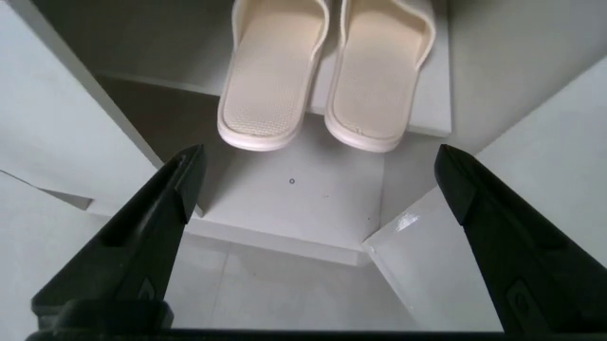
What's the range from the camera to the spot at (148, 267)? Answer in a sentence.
In this image, the depth of the spot at (148, 267) is roughly 8.4 cm.
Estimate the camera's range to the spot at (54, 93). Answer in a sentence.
Along the camera's viewing axis, the spot at (54, 93) is 19.7 cm out.
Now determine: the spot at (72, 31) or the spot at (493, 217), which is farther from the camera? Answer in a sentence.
As for the spot at (72, 31) and the spot at (493, 217), the farther away is the spot at (72, 31).
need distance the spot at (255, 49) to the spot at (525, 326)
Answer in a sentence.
The spot at (525, 326) lies at a distance from the spot at (255, 49) of about 28.6 cm.
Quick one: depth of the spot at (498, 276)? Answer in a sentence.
The spot at (498, 276) lies at roughly 9.1 cm from the camera.
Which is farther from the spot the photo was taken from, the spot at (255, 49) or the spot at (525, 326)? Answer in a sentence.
Measured from the camera, the farther of the spot at (255, 49) and the spot at (525, 326) is the spot at (255, 49).
